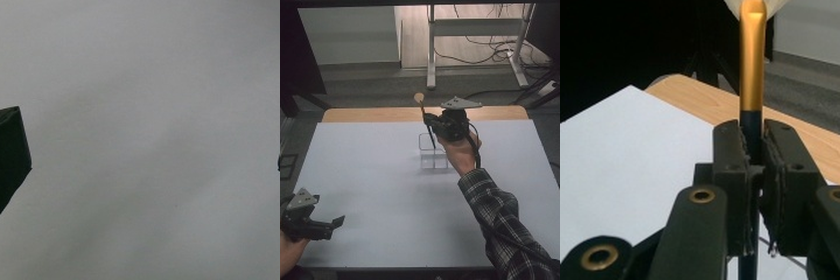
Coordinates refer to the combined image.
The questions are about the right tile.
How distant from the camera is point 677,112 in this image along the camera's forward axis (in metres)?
0.459

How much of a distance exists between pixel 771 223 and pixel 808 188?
0.015m

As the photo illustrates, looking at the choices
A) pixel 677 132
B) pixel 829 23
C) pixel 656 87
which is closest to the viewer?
pixel 677 132

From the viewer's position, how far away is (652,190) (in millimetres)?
351

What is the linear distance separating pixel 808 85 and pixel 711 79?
549mm

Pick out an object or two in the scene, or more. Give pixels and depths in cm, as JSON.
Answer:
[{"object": "gold ferrule", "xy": [751, 53], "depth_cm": 9.0}]

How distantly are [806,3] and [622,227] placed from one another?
155.5 centimetres

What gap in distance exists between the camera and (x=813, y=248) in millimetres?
72

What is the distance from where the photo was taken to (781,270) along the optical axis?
26.3 centimetres

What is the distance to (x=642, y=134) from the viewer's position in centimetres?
43.0

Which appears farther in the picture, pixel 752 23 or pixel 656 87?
pixel 656 87

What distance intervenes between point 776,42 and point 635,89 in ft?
4.754

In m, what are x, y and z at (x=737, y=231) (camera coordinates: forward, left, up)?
(0.080, -0.010, -0.023)

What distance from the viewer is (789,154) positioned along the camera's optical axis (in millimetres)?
83

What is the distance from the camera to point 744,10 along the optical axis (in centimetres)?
8.8

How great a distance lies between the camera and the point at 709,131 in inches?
16.41

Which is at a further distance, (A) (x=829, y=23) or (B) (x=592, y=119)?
(A) (x=829, y=23)

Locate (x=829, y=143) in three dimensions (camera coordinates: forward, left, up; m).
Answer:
(0.398, -0.170, -0.004)
